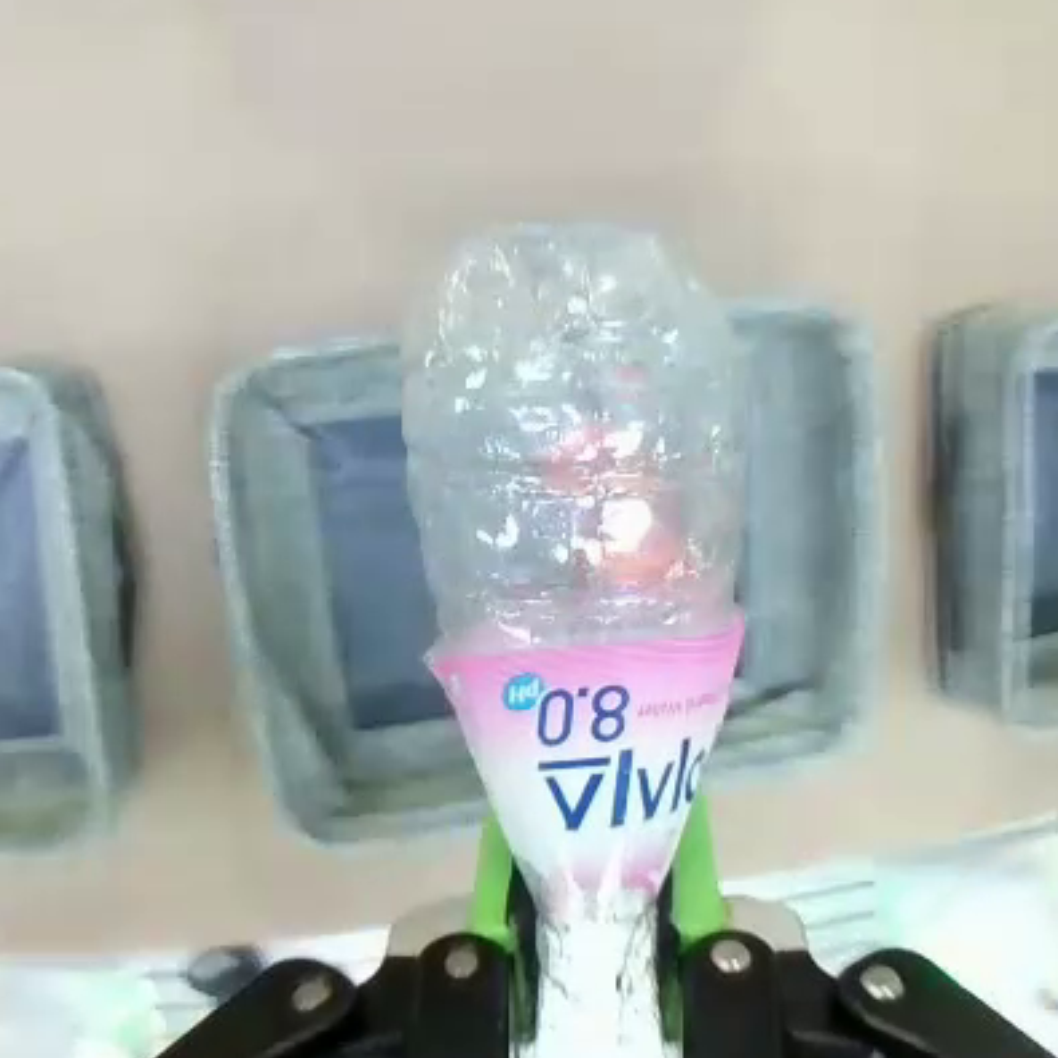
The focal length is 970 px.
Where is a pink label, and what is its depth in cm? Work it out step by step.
Pixel: (593, 740)
Endpoints: (588, 646), (614, 889)
Size in the image = √((614 - 588)² + (889 - 646)²) = 244 px
True size ≈ 3.1 cm
Distance = focal length · true size / size in the image = 970 · 3.1 / 244 = 12.3 cm
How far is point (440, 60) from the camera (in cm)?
42.1
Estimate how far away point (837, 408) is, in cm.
43.7
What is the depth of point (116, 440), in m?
0.439
